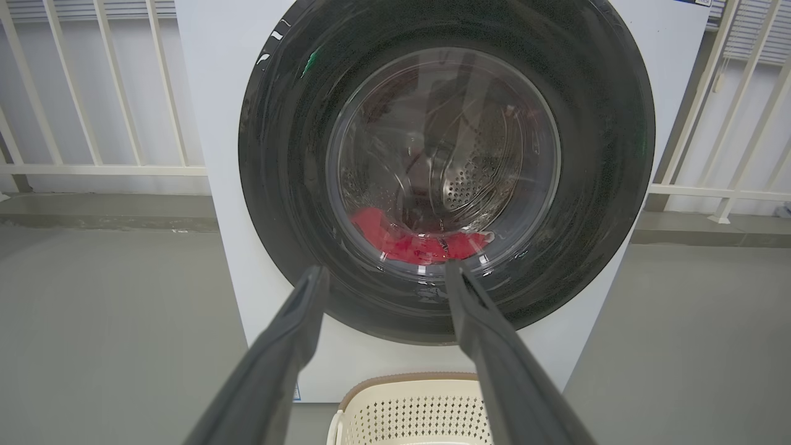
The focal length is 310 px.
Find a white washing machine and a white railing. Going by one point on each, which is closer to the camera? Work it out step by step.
White washing machine: at (435, 130), depth ≈ 39.4 cm
White railing: at (685, 180), depth ≈ 120.1 cm
Depths: 39.4 < 120.1
Answer: white washing machine
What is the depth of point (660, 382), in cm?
62.4
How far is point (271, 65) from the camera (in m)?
0.296
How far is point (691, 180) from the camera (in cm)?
119.9
